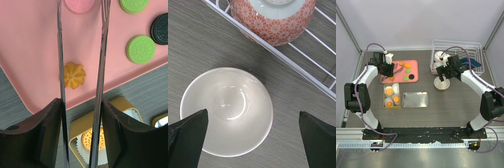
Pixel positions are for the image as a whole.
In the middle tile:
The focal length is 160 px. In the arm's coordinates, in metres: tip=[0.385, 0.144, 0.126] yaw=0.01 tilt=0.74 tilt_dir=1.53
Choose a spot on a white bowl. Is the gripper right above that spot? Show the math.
White bowl: at (227, 103)
Where the gripper would land: (250, 99)
Offset right in the picture: about -0.037 m
Offset up in the picture: about -0.010 m
Picture right, in the arm's axes = (cos(yaw), sin(yaw)) = (cos(0.01), sin(0.01)) = (1.000, 0.010)
Picture up, in the arm's axes = (-sin(yaw), cos(yaw)) = (-0.010, 1.000)
Move = offset right * picture right + offset up * picture up = -0.037 * (1.000, 0.010) + (-0.010) * (-0.010, 1.000) = (-0.037, -0.010) m
Goal = tip + move = (0.385, 0.144) + (-0.037, -0.010) = (0.348, 0.134) m
Distance to move = sqrt((-0.037)^2 + (-0.010)^2) = 0.038 m
Lined up (within 0.02 m)? 0.038 >= 0.02, so no
